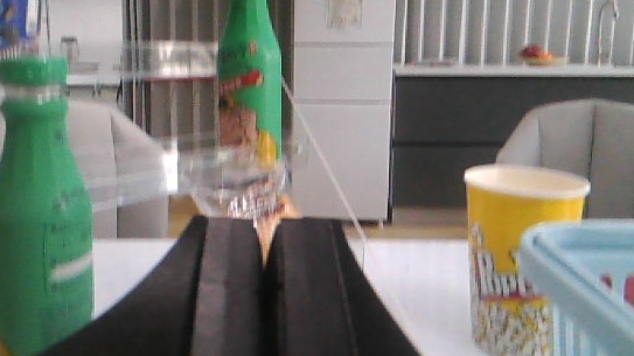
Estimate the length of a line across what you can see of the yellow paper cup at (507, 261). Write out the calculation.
Physical span ≈ 20.3 cm
Edge pixels: (486, 350), (530, 167)
Apparent span = sqrt((530 - 486)^2 + (350 - 167)^2) = 188 px
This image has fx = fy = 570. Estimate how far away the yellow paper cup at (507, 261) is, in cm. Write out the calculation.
Distance from the camera = focal length * physical span / apparent span = 570 * 20.3 / 188 = 61.5 cm
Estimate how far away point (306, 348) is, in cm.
7.5
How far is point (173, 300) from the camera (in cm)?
8.4
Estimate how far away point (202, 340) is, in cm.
7.8
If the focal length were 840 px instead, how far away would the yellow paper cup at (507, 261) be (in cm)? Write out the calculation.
Distance from the camera = focal length * physical span / apparent span = 840 * 20.3 / 188 = 90.7 cm
